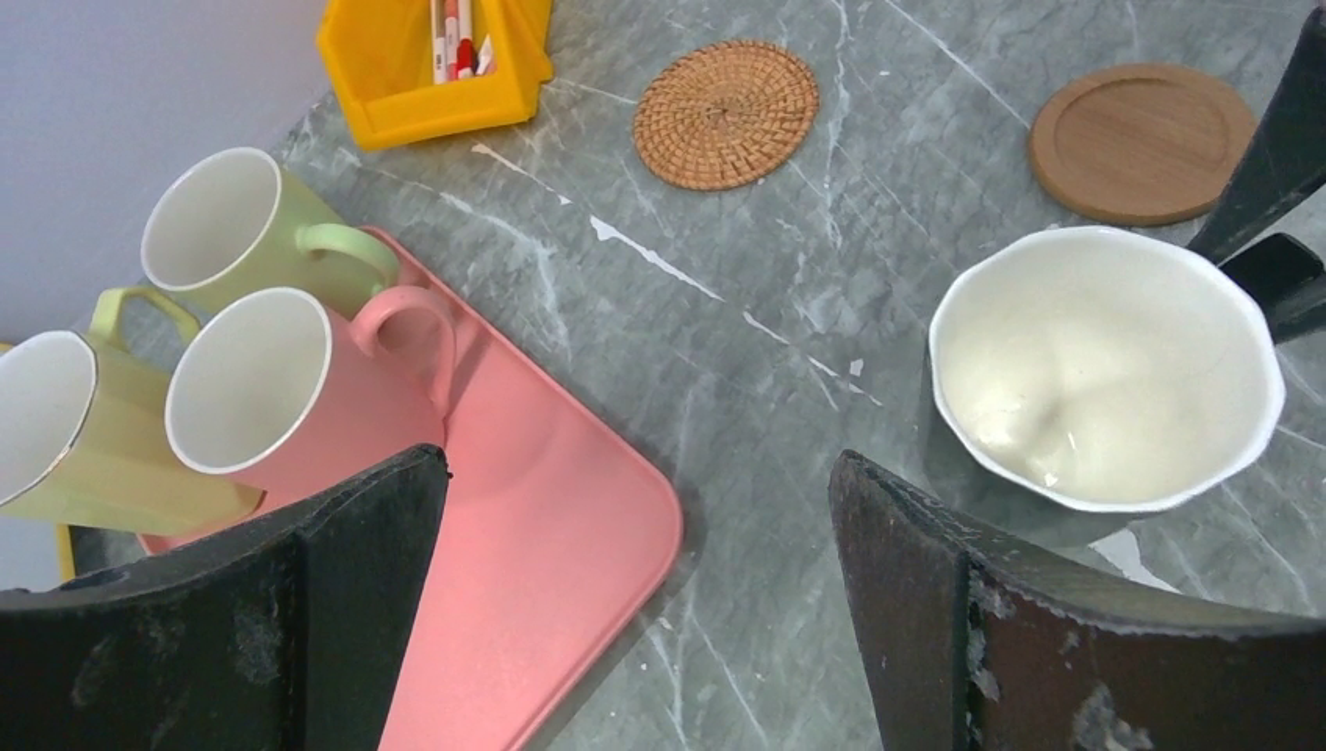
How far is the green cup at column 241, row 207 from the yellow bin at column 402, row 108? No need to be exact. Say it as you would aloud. eleven centimetres
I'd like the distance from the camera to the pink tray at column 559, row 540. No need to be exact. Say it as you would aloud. thirty-two centimetres
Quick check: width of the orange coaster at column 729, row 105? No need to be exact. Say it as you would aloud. eleven centimetres
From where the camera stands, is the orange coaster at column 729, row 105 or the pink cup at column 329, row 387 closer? the pink cup
